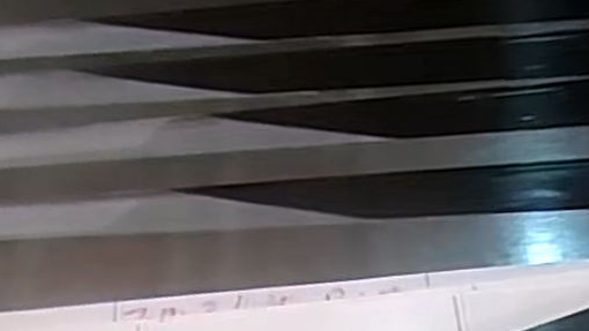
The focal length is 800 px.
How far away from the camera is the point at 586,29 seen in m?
0.578

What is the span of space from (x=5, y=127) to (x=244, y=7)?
7.55 inches

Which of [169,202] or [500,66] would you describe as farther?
[500,66]

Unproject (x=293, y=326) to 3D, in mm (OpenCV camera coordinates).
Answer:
(0, 95, 467)

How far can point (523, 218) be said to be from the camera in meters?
0.507

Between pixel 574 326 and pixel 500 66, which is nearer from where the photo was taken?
pixel 574 326

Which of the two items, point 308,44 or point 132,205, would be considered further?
point 308,44

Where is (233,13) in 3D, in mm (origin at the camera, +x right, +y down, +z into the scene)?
(-45, -112, 596)

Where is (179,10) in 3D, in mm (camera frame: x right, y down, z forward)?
(-85, -113, 594)

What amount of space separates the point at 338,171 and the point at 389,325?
0.108 m

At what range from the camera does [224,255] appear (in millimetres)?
490

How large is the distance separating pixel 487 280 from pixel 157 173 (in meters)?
0.215

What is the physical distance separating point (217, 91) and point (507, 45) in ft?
0.667

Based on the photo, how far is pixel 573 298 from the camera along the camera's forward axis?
47.2cm

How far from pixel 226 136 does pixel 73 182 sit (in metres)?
0.103

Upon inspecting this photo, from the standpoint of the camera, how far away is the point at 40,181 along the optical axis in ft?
1.674

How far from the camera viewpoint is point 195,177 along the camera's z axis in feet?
1.682

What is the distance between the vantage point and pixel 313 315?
0.471 metres

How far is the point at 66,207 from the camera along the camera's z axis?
0.502m

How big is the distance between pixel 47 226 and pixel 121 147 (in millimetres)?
70

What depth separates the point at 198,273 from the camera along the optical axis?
0.483m
